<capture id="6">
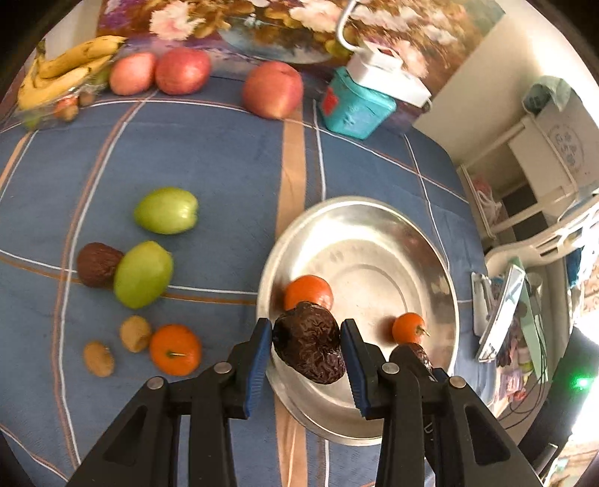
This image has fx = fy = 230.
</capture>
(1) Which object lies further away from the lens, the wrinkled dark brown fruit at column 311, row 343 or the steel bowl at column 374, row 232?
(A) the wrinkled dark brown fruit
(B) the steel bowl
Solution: B
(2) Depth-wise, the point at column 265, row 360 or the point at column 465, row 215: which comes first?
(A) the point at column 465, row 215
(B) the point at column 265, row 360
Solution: B
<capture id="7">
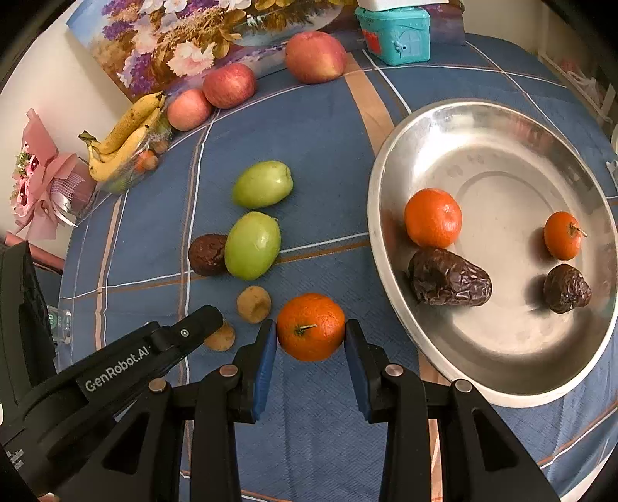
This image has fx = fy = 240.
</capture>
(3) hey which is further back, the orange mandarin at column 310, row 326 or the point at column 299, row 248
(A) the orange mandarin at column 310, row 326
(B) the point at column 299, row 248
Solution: B
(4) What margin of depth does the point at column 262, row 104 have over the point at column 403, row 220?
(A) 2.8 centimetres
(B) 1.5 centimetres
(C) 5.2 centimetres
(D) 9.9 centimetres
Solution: D
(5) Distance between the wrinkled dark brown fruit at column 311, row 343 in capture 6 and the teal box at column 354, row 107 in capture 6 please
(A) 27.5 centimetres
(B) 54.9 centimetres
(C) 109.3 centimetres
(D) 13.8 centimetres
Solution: A
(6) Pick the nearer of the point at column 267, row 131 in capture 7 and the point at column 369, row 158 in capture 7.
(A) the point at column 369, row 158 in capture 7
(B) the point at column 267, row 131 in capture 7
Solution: A
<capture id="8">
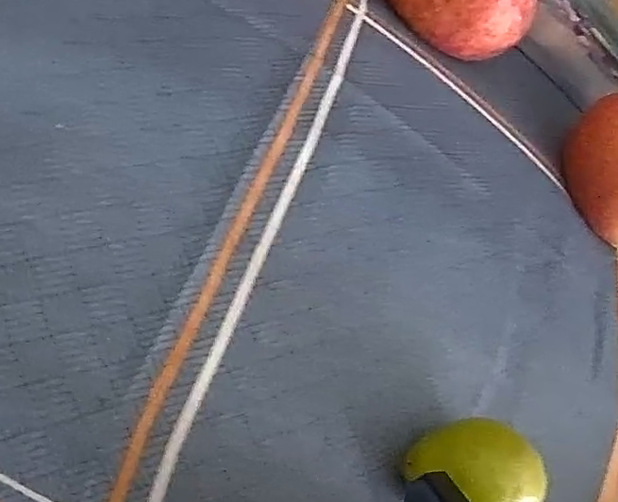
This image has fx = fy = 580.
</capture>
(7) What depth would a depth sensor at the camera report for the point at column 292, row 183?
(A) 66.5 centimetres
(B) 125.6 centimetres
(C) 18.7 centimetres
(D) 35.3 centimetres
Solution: C
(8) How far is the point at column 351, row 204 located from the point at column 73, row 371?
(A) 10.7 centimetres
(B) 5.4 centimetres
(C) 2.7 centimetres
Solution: A
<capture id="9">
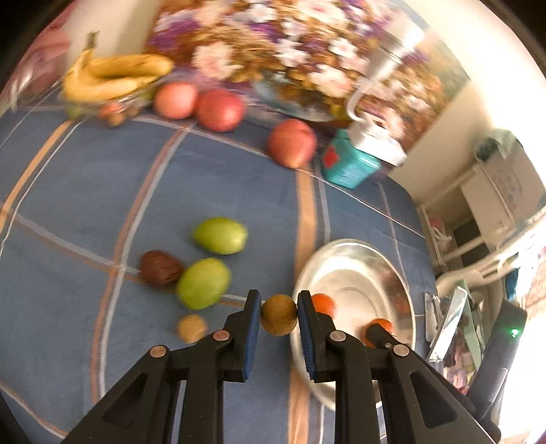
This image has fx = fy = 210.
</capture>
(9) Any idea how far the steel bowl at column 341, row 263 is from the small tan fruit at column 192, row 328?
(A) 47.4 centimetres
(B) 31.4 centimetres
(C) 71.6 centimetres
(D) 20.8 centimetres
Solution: D
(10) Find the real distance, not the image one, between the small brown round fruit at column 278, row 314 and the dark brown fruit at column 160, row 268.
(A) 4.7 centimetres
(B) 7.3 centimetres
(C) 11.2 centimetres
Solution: C
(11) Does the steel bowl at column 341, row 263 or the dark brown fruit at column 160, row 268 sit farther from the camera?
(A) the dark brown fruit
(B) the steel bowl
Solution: B
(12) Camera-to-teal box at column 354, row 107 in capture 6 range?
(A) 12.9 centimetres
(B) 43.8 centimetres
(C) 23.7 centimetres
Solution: C
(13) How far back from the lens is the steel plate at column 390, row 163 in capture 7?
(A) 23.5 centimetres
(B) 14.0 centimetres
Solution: B
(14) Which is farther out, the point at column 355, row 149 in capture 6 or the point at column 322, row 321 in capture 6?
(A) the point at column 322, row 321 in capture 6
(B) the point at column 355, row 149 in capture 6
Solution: B
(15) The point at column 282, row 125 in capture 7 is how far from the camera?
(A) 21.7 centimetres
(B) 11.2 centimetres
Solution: A
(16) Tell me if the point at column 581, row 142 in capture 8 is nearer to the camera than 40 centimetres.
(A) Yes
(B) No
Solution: A
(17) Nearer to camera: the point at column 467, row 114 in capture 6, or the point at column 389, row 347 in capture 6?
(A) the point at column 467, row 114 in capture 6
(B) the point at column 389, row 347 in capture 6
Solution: B
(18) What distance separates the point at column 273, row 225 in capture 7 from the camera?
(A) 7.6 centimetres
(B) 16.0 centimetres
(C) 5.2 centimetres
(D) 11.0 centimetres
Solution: B
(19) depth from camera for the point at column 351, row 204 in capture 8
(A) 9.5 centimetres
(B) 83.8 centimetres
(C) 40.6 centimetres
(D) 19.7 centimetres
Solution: D
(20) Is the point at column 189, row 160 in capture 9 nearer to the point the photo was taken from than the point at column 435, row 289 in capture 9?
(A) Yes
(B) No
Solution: A
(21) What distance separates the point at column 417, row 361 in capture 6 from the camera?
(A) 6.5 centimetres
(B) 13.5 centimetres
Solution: B
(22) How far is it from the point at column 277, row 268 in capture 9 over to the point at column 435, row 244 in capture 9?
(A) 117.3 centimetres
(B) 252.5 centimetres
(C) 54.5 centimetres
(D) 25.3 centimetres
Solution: C
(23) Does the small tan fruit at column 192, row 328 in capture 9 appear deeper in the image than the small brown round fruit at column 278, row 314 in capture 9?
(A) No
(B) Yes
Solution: B
